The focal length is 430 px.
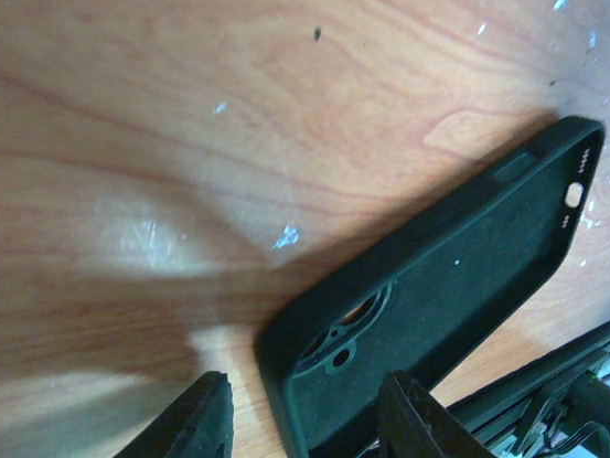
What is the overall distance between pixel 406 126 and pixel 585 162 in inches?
4.19

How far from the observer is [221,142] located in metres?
0.075

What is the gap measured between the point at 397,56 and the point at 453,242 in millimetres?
67

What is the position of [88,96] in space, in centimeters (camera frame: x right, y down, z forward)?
(-3.0, -1.8, 5.9)

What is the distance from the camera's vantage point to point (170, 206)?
0.074 m

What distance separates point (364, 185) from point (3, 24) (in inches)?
2.95

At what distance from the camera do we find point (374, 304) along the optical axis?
124 mm

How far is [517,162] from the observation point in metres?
0.137

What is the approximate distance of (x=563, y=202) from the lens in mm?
184

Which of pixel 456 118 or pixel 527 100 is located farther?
pixel 527 100

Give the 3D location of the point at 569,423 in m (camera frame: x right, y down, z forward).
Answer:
(0.247, 0.181, 0.397)

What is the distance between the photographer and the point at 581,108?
169 millimetres

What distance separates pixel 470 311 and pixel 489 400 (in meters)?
0.144

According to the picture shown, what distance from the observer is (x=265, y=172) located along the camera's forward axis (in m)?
0.084

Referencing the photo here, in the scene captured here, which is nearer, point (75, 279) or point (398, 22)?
point (75, 279)

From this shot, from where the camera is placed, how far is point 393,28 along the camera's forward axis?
0.292ft

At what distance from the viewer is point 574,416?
0.394m

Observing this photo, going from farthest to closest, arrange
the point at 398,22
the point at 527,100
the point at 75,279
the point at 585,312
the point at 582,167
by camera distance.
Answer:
the point at 585,312, the point at 582,167, the point at 527,100, the point at 398,22, the point at 75,279

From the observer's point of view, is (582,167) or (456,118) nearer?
(456,118)

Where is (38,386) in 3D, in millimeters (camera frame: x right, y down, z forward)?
(-45, 27, 72)

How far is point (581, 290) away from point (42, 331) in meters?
0.342

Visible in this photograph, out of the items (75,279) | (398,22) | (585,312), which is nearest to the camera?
(75,279)
